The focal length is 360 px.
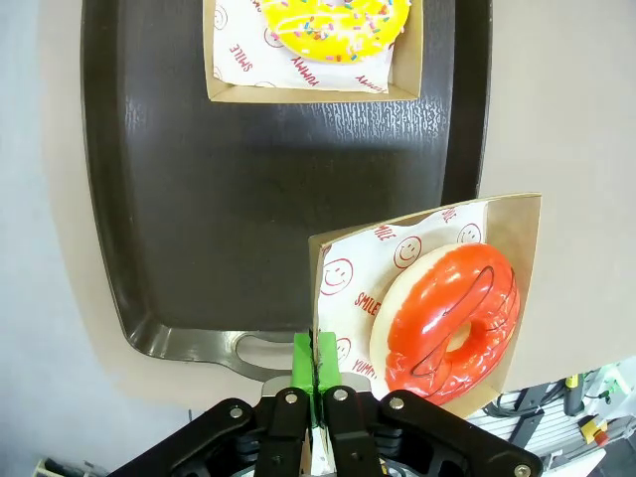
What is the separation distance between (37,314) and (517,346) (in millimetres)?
534

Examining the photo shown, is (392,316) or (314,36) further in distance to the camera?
(314,36)

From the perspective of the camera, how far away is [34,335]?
1.039ft

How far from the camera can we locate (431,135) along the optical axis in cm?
25.2

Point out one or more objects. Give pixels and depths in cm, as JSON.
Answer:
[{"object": "red-glazed donut", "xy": [453, 323], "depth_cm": 15.3}, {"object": "yellow-glazed donut", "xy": [333, 25], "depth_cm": 18.4}, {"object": "box", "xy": [521, 234], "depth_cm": 17.1}]

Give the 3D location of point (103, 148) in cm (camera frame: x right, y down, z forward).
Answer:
(-16.1, -7.2, 23.3)

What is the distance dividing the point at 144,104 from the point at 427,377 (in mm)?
257

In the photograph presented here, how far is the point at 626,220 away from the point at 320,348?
38.8 centimetres

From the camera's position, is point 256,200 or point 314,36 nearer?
point 314,36

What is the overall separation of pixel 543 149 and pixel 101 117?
0.358 metres

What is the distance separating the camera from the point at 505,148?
0.858 ft

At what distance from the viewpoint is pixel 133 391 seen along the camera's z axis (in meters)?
0.346

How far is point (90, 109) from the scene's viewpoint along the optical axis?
21.3cm

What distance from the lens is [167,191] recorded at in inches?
10.22

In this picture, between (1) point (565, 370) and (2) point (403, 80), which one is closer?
(2) point (403, 80)

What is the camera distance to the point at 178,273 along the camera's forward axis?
28.8cm

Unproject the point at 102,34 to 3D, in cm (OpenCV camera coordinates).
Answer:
(-15.7, -15.3, 19.9)

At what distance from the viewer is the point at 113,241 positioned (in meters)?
0.260
